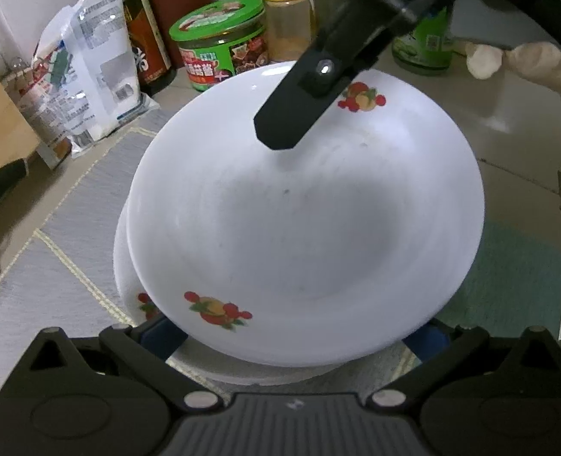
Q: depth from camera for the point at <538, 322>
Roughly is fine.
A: 6 in.
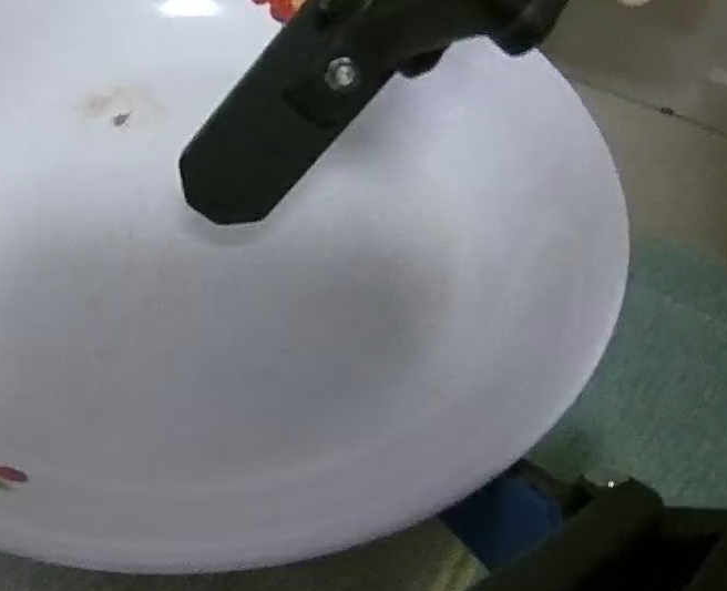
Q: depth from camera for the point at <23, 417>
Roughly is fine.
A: 6 in.
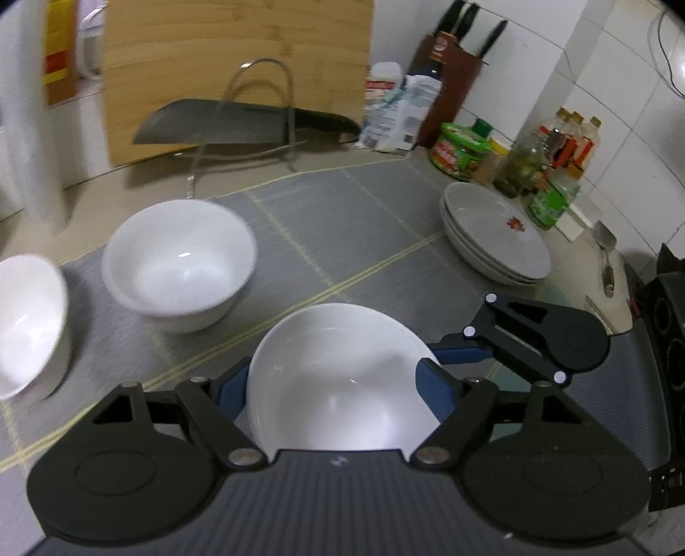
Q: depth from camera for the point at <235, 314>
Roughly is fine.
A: 9 in.
